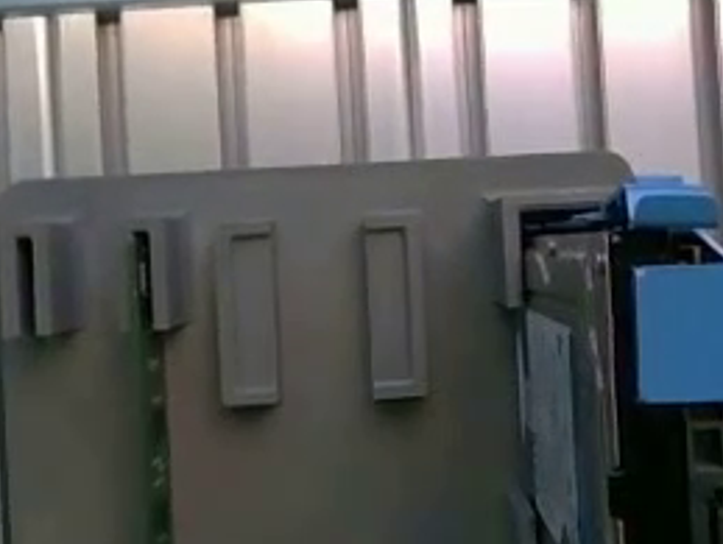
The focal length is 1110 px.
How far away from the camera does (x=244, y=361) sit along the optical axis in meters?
0.354

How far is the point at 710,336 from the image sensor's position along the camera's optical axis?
0.680ft

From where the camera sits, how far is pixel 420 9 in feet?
1.195

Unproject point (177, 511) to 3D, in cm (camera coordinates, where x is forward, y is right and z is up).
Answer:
(36.2, -5.9, -7.7)

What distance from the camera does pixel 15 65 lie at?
36.8 cm

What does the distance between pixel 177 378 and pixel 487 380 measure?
0.099 meters

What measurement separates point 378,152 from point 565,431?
0.439ft

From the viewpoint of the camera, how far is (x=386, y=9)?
1.195 feet

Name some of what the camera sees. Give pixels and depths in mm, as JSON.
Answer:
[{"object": "green memory stick", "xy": [160, 475], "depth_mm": 352}, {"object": "holder", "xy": [280, 506], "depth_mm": 360}]

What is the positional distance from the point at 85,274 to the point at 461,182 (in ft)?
0.410

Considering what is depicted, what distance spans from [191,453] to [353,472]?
0.171 feet

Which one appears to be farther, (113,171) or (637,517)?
(113,171)

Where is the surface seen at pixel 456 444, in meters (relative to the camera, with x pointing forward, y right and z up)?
(0.358, 0.031, -0.055)

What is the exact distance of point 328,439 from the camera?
0.359m

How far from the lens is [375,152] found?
364 mm

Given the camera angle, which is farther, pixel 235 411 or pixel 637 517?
pixel 235 411

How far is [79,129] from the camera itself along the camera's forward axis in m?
0.368
